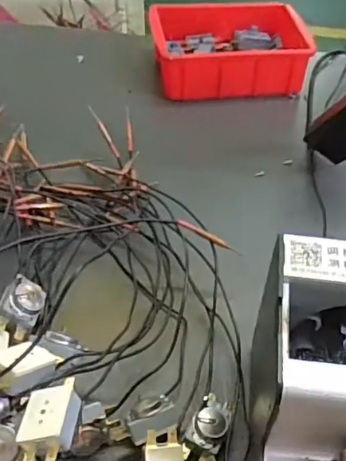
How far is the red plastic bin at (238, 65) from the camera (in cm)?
71.1
